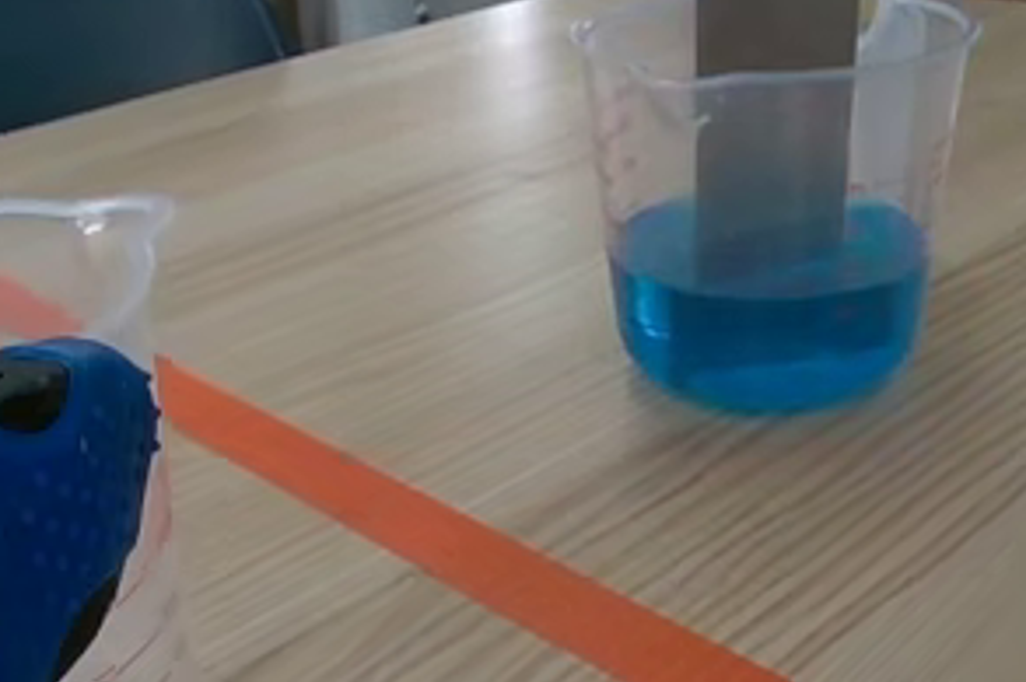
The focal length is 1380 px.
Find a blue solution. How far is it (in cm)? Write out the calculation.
Position in the image: (810, 334)
Edge pixels: (617, 304), (918, 309)
Apparent size = √((918 − 617)² + (309 − 304)²) = 301 px
Real size ≈ 7.3 cm
Depth = focal length × real size / apparent size = 1380 × 7.3 / 301 = 33.5 cm
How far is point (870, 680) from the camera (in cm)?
24.6
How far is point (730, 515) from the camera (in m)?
0.30
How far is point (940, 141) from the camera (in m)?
0.31
